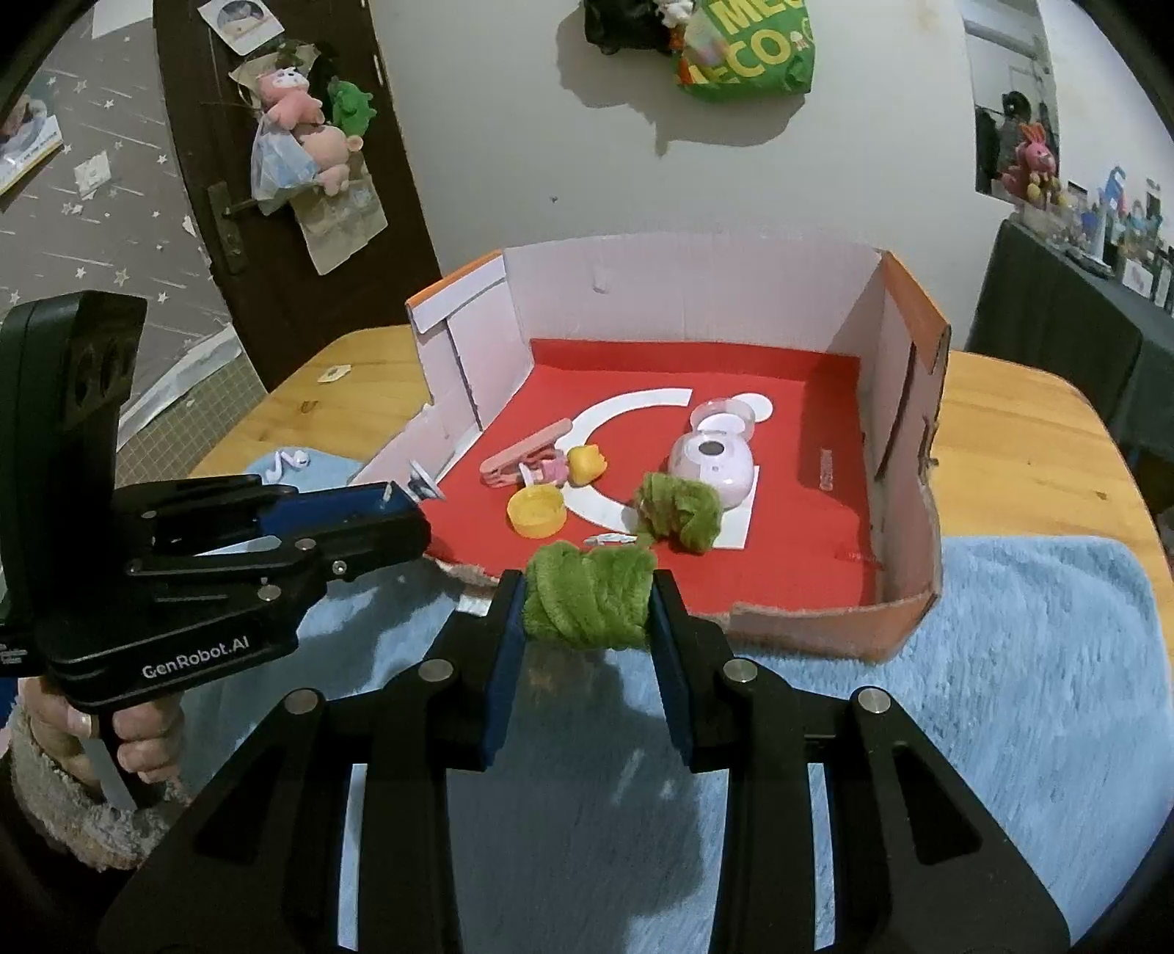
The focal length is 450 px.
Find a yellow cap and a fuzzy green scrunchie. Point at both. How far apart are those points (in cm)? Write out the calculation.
Yellow cap: at (536, 511), depth ≈ 23.5 cm
Fuzzy green scrunchie: at (585, 601), depth ≈ 10.3 cm
Gap in the image plane ≈ 2.6 cm
Depth gap = 23.5 − 10.3 = 13.2 cm
Distance = √(gap in the image plane² + depth gap²) = √(2.6² + 13.2²) = 13.5 cm
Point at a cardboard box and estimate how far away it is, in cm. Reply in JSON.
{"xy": [837, 571], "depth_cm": 17.7}
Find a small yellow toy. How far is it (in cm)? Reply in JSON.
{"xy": [585, 461], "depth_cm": 25.3}
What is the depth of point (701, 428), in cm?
27.5
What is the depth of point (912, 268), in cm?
90.2
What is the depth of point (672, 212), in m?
1.11
